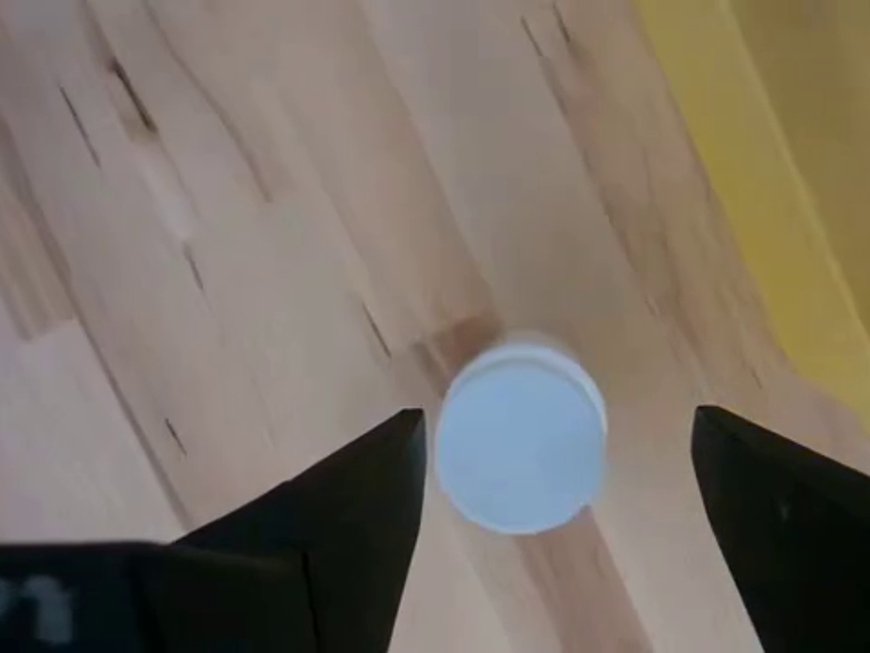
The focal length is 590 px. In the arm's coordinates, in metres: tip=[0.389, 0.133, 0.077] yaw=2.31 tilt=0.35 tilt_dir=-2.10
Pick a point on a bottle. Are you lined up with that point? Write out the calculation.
Bottle: pixel (521, 436)
Where the gripper would land: (567, 426)
Offset right in the image ≈ -0.009 m
Offset up in the image ≈ -0.001 m
Image right, in the arm's axes = (cos(yaw), sin(yaw)) = (cos(2.31), sin(2.31)) = (-0.674, 0.739)
Image up, in the arm's axes = (-sin(yaw), cos(yaw)) = (-0.739, -0.674)
Move = offset right × image right + offset up × image up = -0.009 × (-0.674, 0.739) + (-0.001) × (-0.739, -0.674) = (0.007, -0.006) m
Target = tip + move = (0.389, 0.133) + (0.007, -0.006) = (0.396, 0.127) m
Length of the move = √(0.007² + (-0.006)²) = 0.009 m
Lined up (within 0.02 m)? 0.009 < 0.02, so yes
